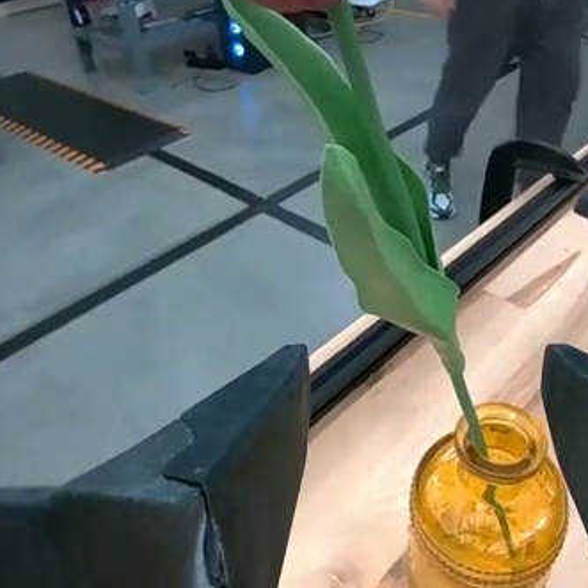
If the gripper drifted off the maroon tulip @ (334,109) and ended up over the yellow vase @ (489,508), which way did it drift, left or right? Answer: right
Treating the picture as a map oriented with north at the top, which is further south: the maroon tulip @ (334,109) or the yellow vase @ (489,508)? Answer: the yellow vase
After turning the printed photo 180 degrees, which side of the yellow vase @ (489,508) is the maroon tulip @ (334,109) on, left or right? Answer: right
